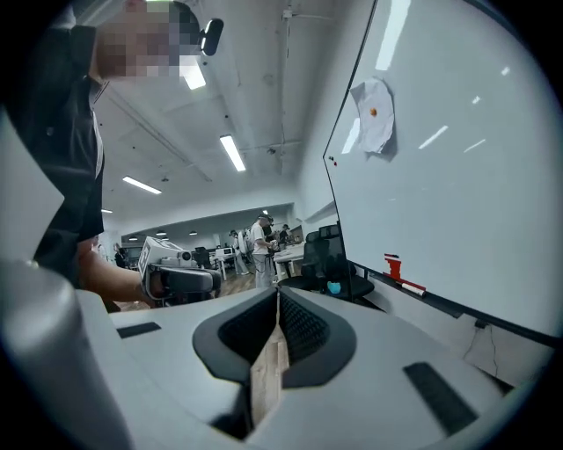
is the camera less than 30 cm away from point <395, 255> no
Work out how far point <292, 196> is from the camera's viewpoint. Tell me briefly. 458 cm.
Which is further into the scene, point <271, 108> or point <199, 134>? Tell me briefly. It would be point <199, 134>.
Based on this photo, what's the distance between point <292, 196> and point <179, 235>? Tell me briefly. 544 cm or so.
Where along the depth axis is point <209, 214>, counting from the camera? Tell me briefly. Around 452 cm.
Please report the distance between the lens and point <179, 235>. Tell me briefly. It's about 532 cm away.
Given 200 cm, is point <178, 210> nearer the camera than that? no
